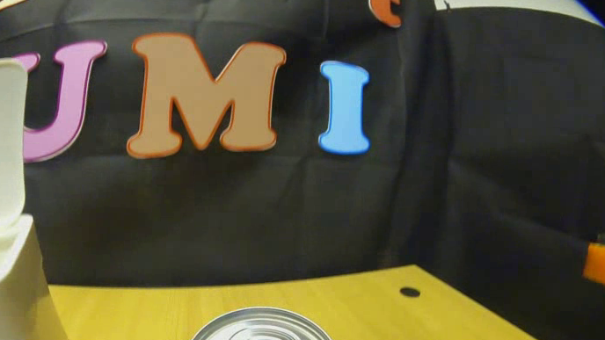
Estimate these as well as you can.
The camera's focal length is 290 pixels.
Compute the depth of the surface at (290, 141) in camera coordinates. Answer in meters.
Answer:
0.653 meters
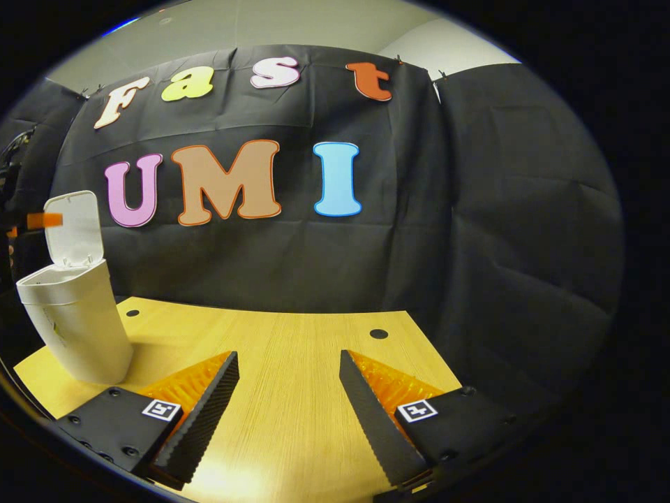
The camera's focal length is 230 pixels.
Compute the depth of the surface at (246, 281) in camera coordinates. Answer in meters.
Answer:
0.707 meters
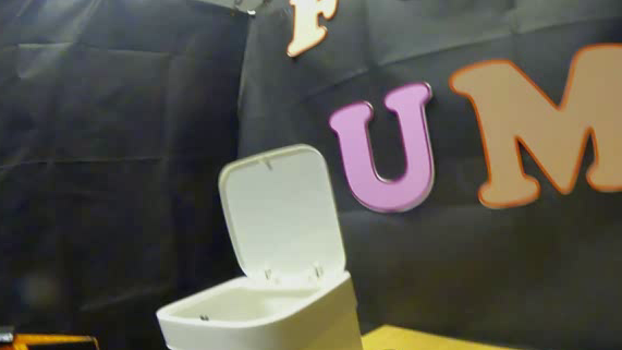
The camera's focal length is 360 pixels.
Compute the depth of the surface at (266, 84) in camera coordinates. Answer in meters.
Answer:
1.158 meters
